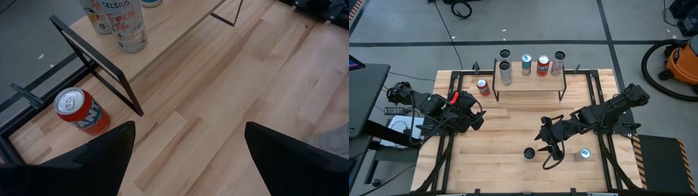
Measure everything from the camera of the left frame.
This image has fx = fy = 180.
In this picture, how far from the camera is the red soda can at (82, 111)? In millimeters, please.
Approx. 309 mm.
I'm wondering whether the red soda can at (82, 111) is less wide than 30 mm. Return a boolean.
False
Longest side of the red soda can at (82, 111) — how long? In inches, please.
Approx. 4.9 in.
